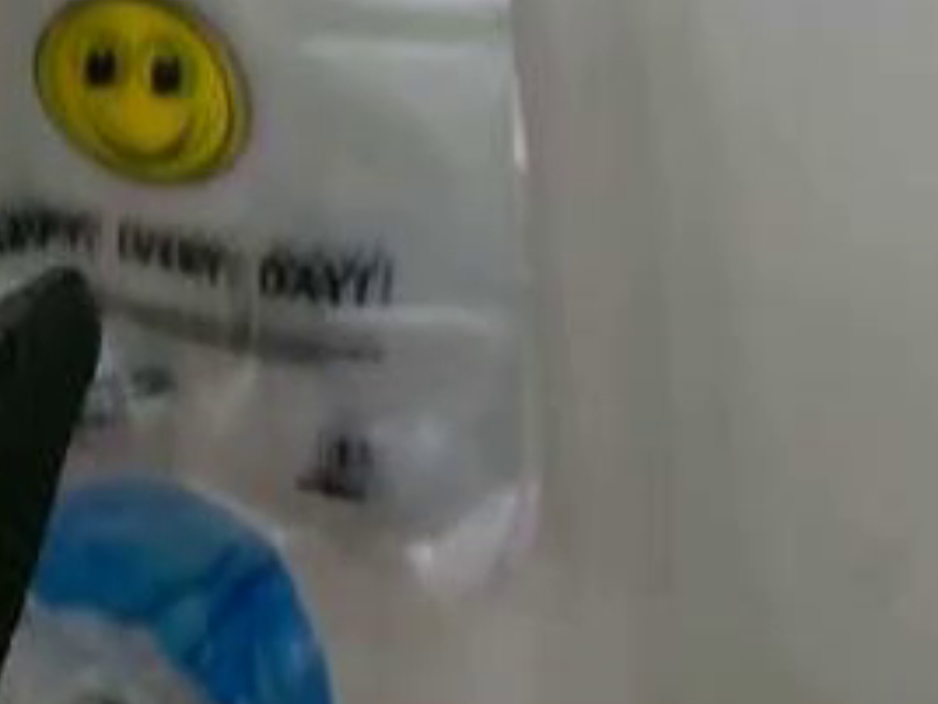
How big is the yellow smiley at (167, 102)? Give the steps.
Actual size ~ 10.1 cm
Edge pixels: (51, 25), (241, 152)
Size in the image = sqrt((241 - 51)**2 + (152 - 25)**2) = 229 px
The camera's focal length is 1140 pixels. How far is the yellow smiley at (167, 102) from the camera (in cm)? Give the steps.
Depth = focal length * actual size / size in the image = 1140 * 10.1 / 229 = 50.3 cm
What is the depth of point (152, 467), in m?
0.546
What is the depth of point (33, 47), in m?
0.502
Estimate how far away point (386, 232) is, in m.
0.455
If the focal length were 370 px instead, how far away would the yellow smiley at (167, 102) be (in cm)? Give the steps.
Depth = focal length * actual size / size in the image = 370 * 10.1 / 229 = 16.3 cm
